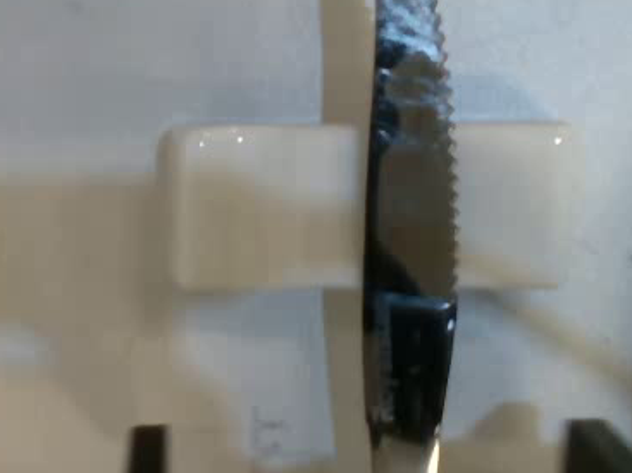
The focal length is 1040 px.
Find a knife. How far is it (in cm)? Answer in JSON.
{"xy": [410, 152], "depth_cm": 19.6}
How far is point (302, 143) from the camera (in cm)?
20.0
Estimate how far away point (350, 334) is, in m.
0.22
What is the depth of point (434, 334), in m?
0.20
